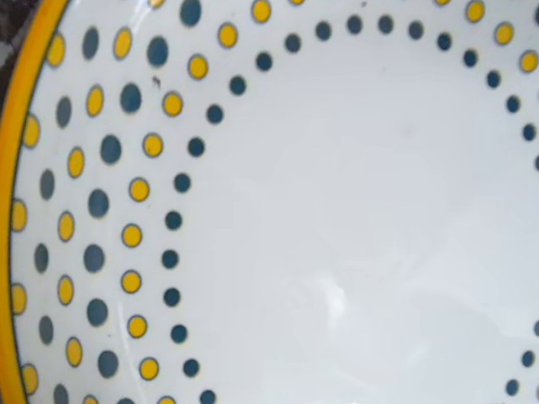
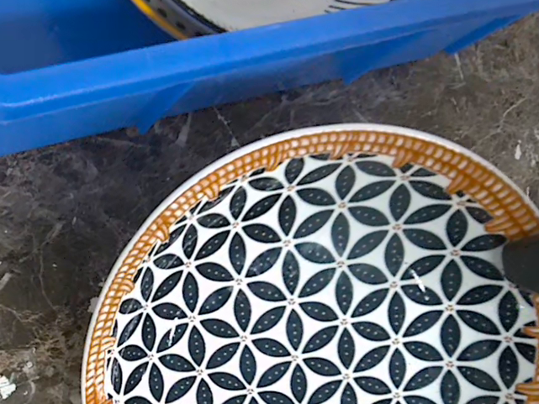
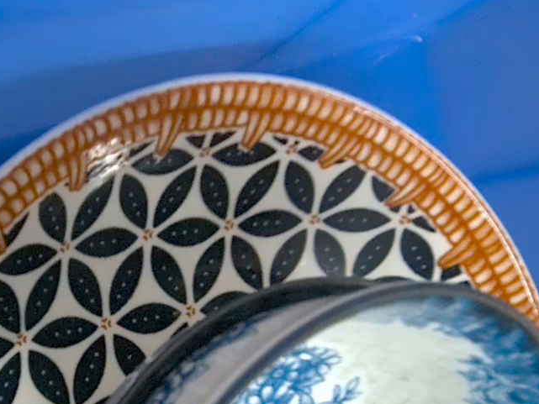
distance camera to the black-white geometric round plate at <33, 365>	14 centimetres
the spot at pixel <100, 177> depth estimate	14 centimetres
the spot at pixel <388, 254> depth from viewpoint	19 centimetres
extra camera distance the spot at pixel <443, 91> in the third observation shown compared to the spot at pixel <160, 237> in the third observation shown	10 centimetres
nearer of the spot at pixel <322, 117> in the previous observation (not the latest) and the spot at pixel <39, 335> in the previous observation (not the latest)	the spot at pixel <39, 335> in the previous observation (not the latest)
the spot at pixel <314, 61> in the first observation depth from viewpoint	16 centimetres
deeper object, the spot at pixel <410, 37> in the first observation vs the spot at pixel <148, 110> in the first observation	the spot at pixel <410, 37> in the first observation
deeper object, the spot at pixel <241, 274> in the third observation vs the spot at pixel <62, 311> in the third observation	the spot at pixel <241, 274> in the third observation
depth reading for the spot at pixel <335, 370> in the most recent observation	13 centimetres
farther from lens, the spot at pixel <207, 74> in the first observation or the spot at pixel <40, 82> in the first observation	the spot at pixel <207, 74> in the first observation
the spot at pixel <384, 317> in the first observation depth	18 centimetres
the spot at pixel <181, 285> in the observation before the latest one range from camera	26 centimetres
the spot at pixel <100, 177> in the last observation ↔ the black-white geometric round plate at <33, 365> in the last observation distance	5 centimetres
